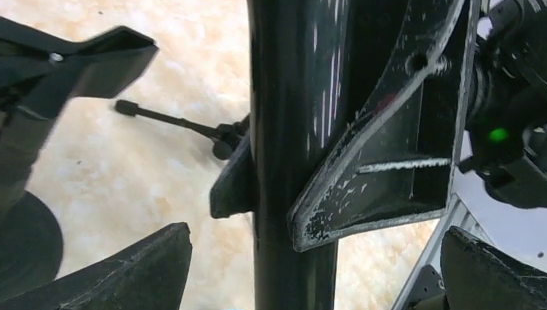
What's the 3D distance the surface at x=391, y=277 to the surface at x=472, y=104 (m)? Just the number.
0.409

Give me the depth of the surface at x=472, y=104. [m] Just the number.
0.226

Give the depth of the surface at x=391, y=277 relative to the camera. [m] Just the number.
0.580

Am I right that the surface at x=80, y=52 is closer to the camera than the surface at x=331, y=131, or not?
no

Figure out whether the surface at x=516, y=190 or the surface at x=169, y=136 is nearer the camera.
surface at x=516, y=190

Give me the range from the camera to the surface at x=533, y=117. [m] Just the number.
0.251

